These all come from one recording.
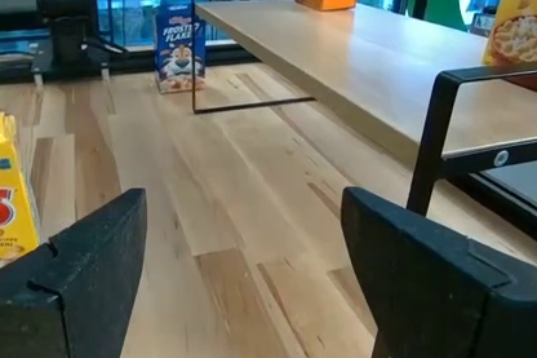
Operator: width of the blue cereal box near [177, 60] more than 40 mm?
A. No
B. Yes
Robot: B
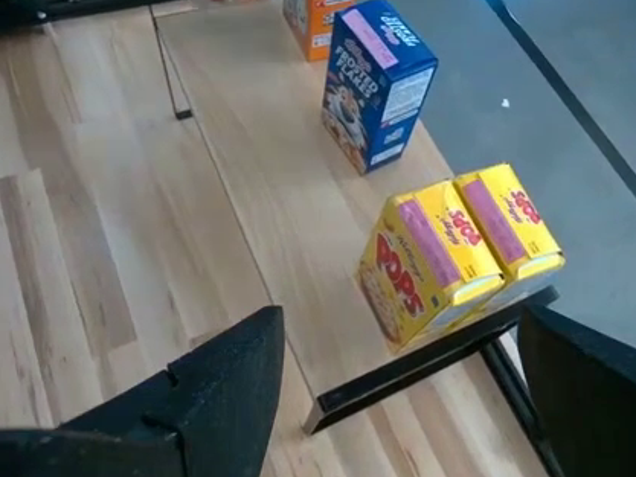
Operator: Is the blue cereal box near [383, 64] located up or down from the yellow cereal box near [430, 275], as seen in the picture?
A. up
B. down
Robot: A
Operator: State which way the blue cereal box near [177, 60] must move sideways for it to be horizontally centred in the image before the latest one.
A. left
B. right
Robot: B
